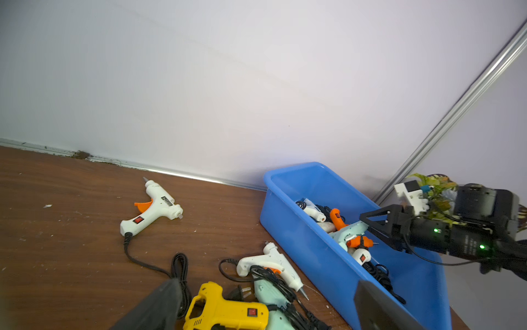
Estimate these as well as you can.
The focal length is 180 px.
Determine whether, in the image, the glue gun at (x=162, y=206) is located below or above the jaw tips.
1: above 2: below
1

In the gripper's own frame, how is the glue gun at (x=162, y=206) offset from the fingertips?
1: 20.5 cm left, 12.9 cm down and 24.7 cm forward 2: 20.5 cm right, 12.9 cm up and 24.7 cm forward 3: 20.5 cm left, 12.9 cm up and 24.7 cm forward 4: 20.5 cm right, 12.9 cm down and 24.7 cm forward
1

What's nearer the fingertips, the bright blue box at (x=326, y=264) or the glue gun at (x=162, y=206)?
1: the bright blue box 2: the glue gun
1

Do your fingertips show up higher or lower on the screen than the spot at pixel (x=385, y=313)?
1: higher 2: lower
1

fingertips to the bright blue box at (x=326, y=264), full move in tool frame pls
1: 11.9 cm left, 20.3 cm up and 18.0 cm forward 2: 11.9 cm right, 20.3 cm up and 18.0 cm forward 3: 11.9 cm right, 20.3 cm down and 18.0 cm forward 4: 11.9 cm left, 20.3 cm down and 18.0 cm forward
3

